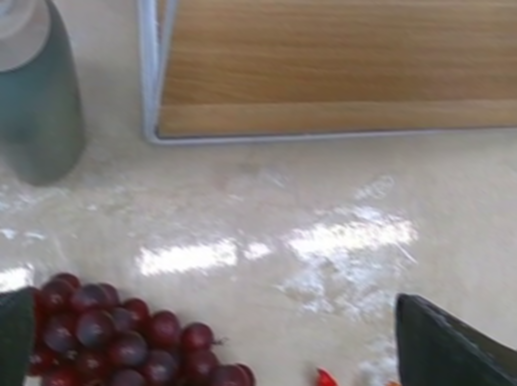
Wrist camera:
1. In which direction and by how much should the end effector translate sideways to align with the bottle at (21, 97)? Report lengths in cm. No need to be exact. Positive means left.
+9
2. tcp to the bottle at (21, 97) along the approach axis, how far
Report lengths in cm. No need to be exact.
14
